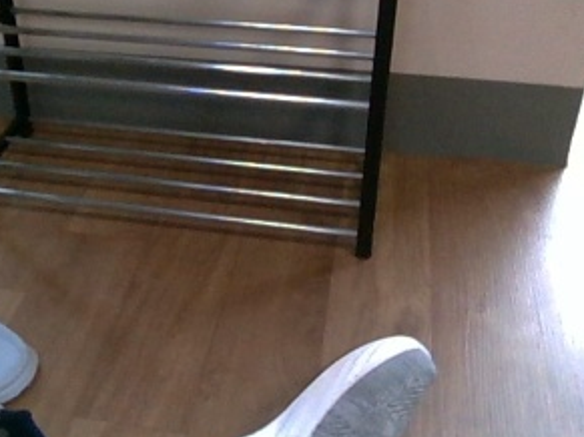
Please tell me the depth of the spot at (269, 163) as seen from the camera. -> 110.2 cm
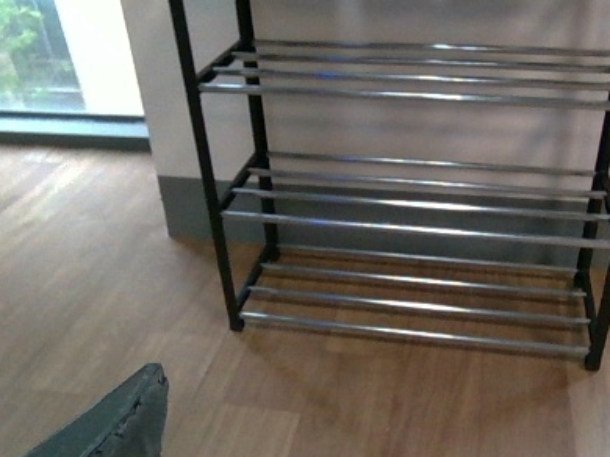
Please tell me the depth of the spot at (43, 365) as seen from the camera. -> 95.0 cm
